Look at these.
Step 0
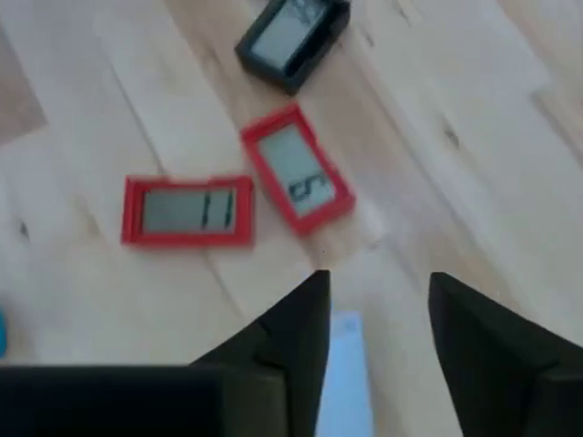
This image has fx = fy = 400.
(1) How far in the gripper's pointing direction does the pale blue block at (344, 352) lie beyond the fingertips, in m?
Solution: 0.051 m
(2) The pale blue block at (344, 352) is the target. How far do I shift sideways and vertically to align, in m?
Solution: left: 0.011 m; down: 0.063 m
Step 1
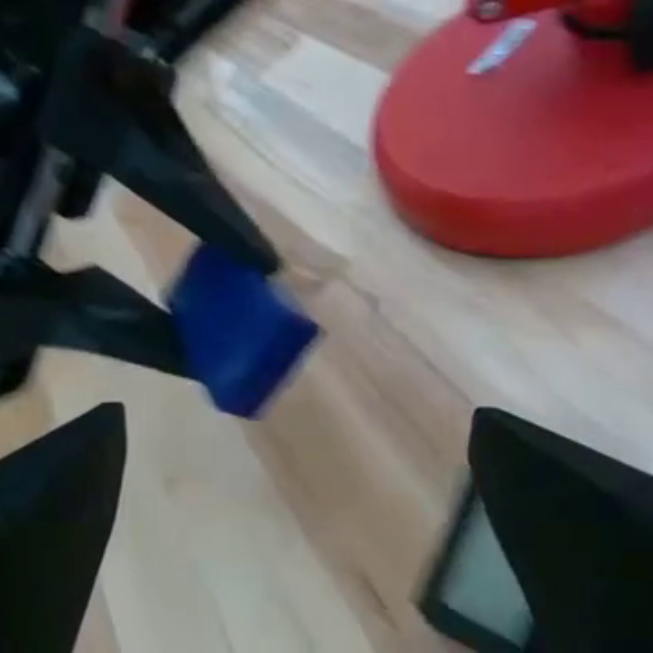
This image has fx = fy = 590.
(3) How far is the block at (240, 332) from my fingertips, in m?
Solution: 0.057 m
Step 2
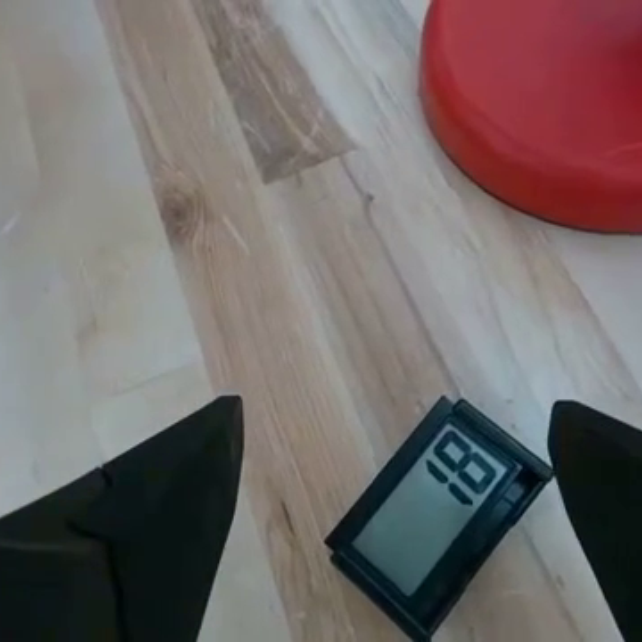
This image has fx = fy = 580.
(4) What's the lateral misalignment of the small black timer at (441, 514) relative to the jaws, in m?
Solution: right: 0.017 m
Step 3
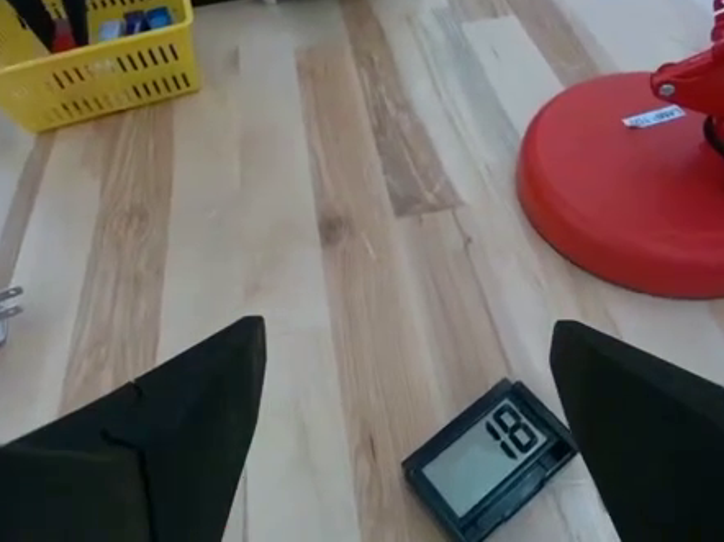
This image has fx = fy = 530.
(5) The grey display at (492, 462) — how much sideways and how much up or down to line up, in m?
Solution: right: 0.040 m; down: 0.092 m
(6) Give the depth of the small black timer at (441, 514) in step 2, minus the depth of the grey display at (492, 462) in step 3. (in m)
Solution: -0.034 m
